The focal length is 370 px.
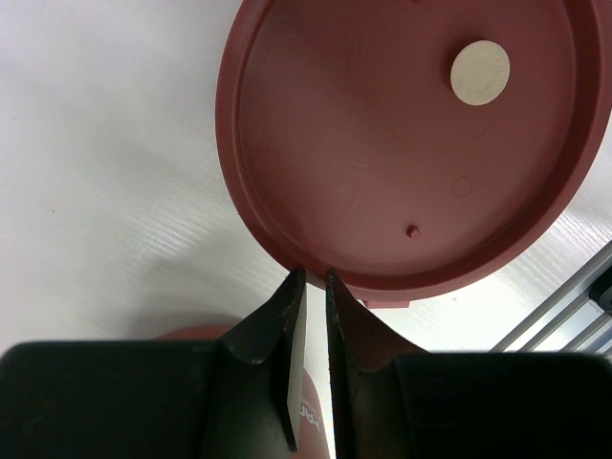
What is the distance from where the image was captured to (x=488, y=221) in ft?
0.53

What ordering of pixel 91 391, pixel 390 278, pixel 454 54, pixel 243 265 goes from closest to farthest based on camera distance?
pixel 91 391 → pixel 454 54 → pixel 390 278 → pixel 243 265

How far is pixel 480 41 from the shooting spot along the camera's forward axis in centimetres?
13.0

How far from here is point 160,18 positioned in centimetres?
16.6

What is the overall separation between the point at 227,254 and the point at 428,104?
0.14 meters

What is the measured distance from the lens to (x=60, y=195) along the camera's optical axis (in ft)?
0.64

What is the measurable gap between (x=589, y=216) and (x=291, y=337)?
0.24 metres

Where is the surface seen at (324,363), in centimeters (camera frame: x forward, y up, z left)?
(26.3, -9.4, -1.0)

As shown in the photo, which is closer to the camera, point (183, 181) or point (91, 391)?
point (91, 391)

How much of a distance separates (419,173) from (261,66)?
74 millimetres

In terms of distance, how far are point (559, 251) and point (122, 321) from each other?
0.29m

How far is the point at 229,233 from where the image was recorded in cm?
21.4

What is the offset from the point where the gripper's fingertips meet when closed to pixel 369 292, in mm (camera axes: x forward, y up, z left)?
(13, -8, -24)

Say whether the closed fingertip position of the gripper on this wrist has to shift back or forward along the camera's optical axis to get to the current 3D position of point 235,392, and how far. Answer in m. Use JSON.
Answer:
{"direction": "back", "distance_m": 0.103}

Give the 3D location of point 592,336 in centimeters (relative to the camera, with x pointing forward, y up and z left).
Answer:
(28.2, -8.1, -21.5)

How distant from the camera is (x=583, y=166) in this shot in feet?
0.48

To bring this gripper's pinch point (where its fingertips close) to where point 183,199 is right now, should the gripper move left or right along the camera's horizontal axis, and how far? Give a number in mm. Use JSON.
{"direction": "left", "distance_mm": 70}

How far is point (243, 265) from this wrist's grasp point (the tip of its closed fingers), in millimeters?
85

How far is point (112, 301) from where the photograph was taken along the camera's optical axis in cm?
22.4

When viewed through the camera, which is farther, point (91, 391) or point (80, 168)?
point (80, 168)

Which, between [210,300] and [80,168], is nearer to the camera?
[80,168]

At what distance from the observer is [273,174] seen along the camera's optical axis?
0.15 m

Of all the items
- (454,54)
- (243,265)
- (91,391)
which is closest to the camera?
(91,391)

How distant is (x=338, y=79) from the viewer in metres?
0.14

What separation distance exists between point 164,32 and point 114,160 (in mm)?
67

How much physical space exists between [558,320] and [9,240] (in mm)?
360

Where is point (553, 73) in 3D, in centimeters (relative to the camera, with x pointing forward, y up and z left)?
(14.0, 6.0, -9.2)
